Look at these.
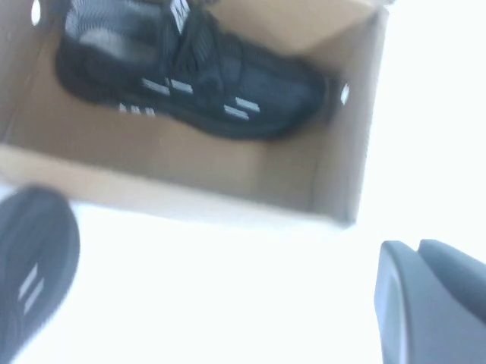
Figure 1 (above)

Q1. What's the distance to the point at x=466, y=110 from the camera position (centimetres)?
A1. 53.7

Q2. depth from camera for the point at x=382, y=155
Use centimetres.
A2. 50.1

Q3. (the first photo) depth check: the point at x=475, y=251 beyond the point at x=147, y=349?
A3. Yes.

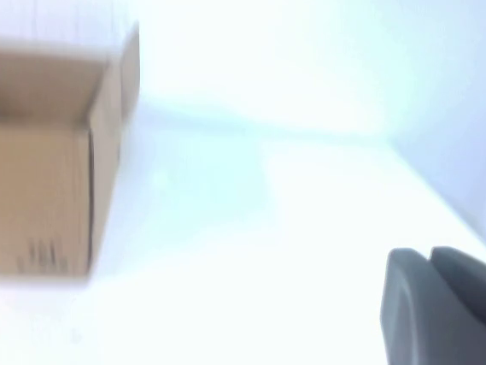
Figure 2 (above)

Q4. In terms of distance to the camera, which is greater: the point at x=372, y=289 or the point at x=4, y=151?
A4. point at x=372, y=289

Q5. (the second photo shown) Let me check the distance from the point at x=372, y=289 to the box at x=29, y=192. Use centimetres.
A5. 30.1

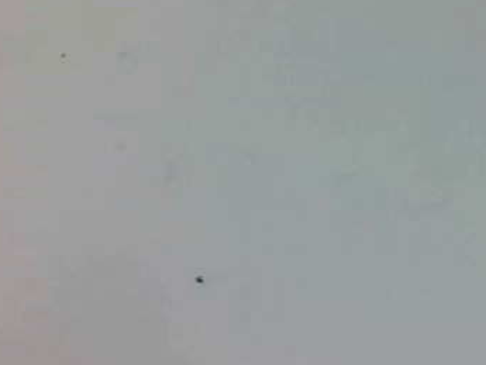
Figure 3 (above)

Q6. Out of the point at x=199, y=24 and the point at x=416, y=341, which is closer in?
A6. point at x=416, y=341

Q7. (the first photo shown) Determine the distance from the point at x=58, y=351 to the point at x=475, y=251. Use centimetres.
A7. 41.7

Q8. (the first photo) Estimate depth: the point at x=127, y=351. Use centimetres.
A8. 40.1

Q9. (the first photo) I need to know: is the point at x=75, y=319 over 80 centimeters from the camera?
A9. No.

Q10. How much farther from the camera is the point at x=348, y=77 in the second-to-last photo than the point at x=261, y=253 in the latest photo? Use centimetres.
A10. 50.3

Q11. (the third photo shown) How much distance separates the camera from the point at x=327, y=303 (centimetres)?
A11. 28.0

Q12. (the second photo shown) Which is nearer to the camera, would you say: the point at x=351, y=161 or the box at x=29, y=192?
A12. box at x=29, y=192

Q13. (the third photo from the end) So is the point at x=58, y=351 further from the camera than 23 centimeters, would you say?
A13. Yes.

